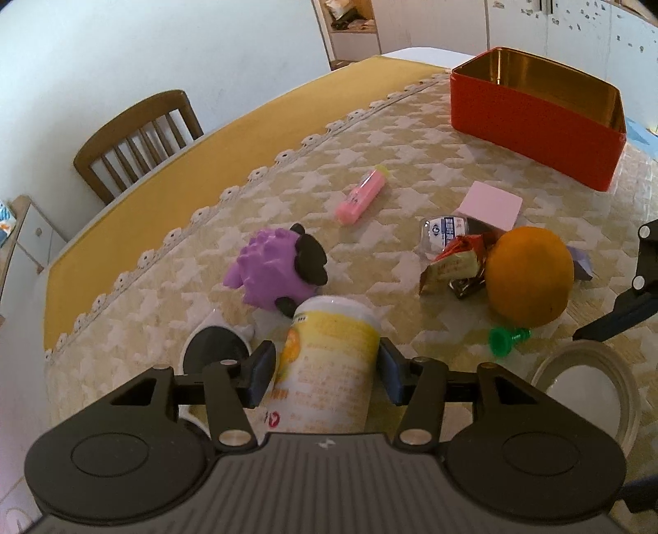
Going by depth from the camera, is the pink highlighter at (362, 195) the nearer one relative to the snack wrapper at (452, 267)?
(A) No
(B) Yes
(A)
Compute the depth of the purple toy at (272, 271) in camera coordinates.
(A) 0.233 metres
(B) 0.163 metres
(B)
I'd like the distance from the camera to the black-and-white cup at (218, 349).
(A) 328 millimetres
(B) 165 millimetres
(B)
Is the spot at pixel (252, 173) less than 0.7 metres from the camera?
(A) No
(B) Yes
(B)
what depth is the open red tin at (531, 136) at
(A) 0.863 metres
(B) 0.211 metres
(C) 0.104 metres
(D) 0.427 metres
(B)
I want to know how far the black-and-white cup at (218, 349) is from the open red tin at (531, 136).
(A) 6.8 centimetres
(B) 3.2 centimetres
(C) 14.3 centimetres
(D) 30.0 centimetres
(D)
